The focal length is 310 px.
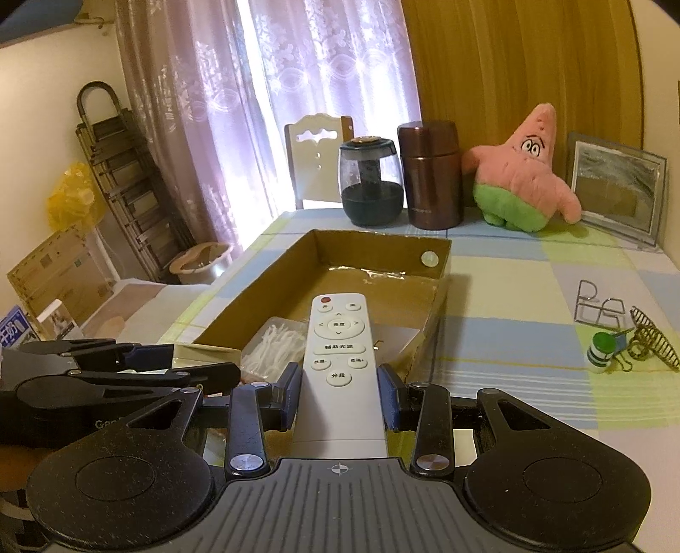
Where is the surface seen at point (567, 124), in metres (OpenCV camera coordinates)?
(0.445, -0.330, 0.435)

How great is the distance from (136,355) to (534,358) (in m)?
0.365

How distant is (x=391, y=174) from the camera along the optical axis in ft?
1.850

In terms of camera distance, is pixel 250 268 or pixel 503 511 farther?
pixel 250 268

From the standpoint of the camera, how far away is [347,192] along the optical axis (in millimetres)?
603

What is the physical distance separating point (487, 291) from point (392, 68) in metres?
1.248

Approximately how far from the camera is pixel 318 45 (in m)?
1.131

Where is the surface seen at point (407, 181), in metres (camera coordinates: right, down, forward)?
(0.126, -0.207, 0.550)

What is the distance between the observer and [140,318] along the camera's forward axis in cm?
99.6

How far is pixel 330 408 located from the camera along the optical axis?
0.118m

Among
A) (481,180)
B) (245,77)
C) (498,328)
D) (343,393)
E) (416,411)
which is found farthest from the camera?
(245,77)

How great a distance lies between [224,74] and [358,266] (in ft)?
5.028

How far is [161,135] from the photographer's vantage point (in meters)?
1.665

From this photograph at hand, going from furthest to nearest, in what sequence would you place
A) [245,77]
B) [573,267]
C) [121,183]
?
1. [121,183]
2. [245,77]
3. [573,267]

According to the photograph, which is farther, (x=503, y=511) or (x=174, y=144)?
(x=174, y=144)

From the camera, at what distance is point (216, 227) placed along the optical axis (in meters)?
1.939

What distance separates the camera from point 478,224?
55.0cm

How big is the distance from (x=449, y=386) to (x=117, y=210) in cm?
208.7

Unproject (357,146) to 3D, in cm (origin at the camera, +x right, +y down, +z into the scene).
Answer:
(3.4, -27.2, 54.2)

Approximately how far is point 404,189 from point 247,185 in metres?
1.351

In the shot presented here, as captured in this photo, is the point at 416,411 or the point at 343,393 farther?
the point at 343,393

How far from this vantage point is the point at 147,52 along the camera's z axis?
1.272 metres

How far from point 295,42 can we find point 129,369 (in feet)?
5.223
